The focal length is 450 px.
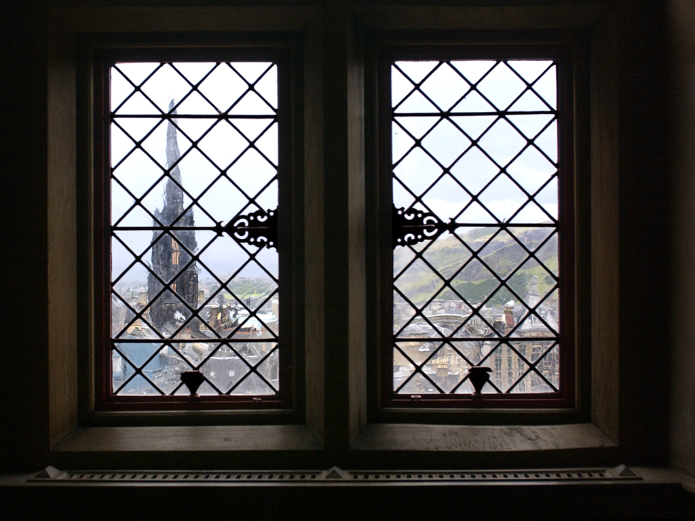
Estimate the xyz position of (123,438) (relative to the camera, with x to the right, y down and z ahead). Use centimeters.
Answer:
(-65, 52, 131)

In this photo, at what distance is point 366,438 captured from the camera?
4.24 feet

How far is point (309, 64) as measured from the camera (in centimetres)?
133

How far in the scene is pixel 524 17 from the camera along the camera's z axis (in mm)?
1317

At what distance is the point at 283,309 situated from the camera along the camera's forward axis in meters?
1.41

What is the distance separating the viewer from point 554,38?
1380 millimetres

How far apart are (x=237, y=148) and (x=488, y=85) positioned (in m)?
0.82

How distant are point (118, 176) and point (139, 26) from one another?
454 millimetres

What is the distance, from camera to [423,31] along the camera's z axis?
4.54 feet

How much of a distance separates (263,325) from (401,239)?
0.52m

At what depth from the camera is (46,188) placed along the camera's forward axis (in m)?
1.24

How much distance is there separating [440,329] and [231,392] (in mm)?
690

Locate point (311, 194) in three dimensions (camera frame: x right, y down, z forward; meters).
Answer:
(-0.11, -0.19, 1.32)

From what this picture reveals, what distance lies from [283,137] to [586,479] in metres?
1.29

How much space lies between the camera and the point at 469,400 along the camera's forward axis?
1.39 metres

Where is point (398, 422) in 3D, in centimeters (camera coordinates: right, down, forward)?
(16, 50, 137)

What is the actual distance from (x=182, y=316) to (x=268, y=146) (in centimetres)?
60

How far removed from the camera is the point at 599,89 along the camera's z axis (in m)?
1.32

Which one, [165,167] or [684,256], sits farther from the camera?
[165,167]
